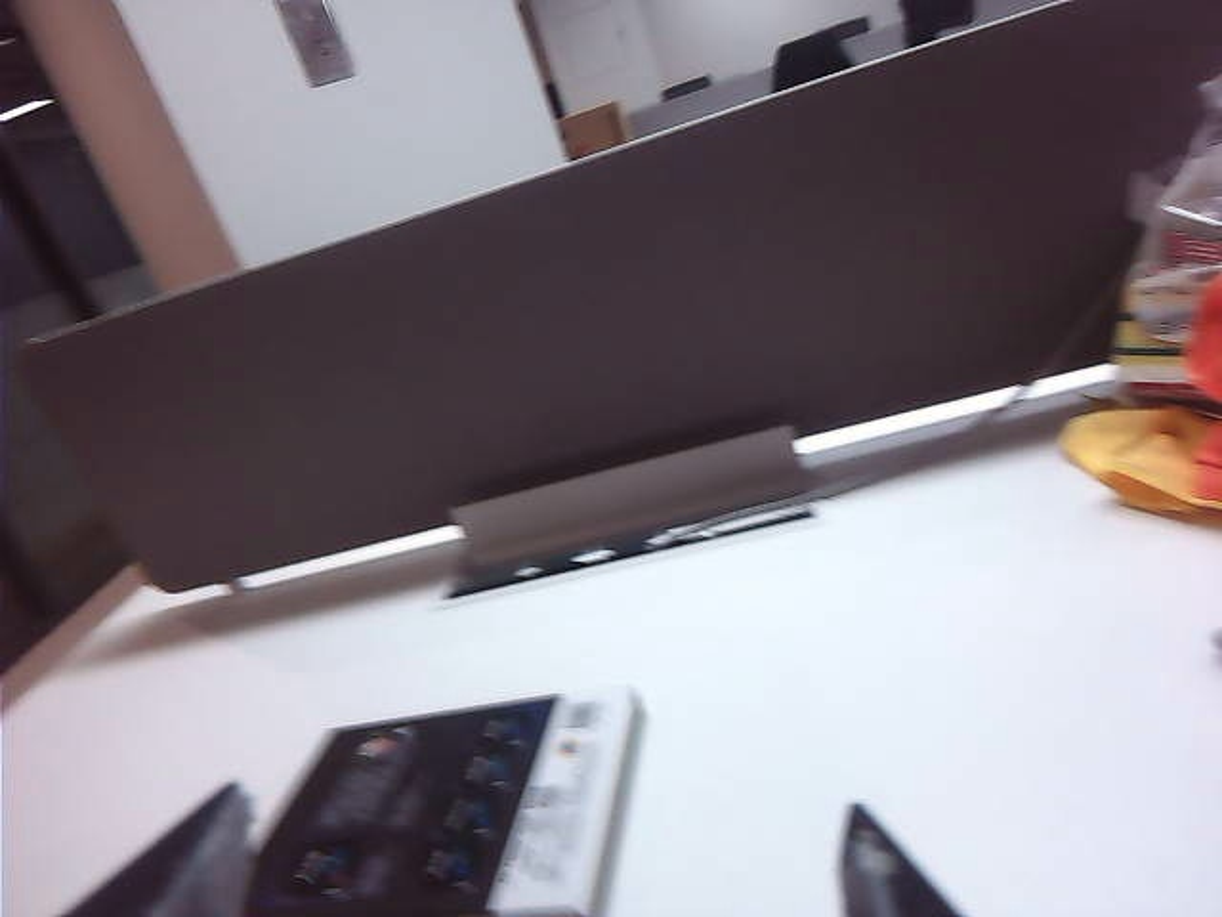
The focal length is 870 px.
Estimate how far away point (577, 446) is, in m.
0.90
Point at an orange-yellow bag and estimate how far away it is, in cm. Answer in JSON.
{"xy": [1156, 449], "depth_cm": 67.0}
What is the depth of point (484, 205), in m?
0.80
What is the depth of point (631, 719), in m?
0.58
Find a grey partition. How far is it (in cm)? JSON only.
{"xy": [575, 344], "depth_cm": 84.6}
